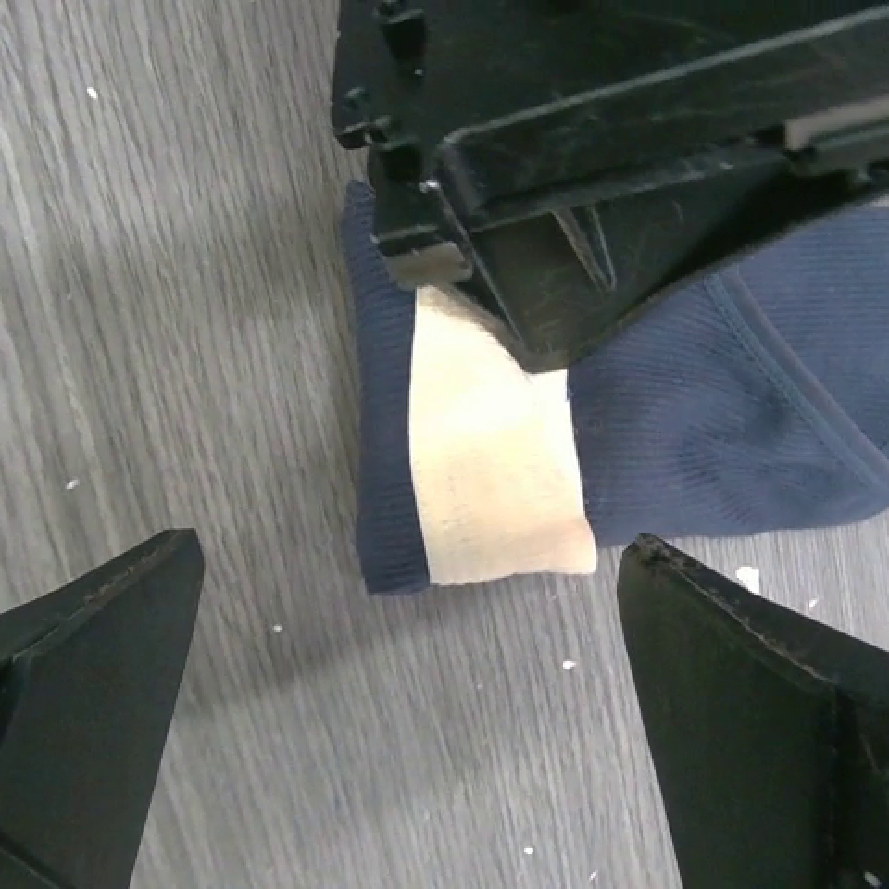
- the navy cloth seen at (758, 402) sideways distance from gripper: Right by 84 mm.
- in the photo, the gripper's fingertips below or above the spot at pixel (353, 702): Above.
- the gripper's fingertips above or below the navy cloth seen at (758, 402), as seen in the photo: Below.
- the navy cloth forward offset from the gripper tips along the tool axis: 49 mm.
